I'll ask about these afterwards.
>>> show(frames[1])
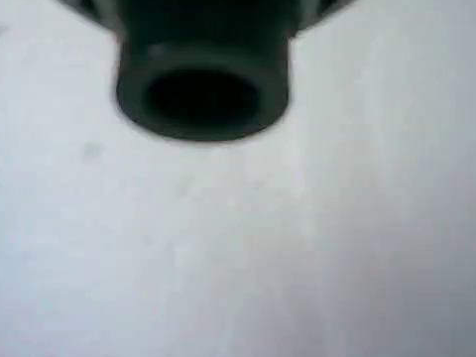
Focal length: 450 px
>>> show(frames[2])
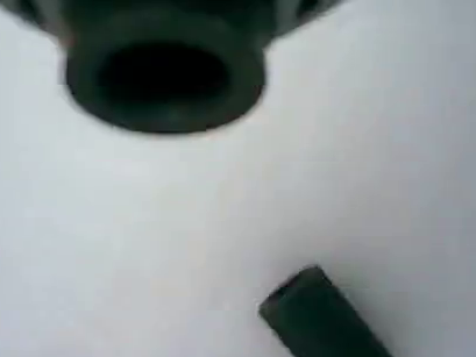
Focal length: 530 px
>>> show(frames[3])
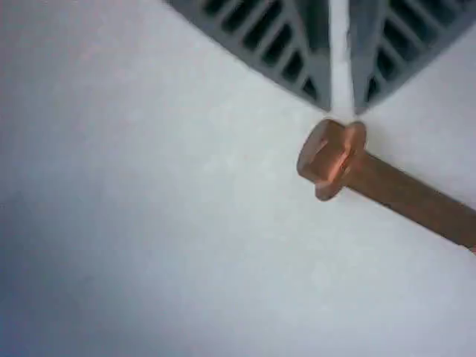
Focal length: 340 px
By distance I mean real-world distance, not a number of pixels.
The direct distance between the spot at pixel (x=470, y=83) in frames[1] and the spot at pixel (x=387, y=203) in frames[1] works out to 6 cm.
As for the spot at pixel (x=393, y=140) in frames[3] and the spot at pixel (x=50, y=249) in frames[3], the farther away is the spot at pixel (x=393, y=140) in frames[3].
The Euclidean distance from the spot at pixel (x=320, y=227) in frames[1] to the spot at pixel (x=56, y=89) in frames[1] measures 14 cm.
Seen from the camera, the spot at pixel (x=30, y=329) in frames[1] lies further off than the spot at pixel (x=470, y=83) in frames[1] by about 4 cm.
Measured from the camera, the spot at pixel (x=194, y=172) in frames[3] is 18 cm away.
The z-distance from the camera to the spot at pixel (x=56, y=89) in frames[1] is 20 cm.
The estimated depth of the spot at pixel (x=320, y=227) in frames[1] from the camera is 22 cm.
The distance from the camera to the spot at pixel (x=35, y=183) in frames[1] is 21 cm.
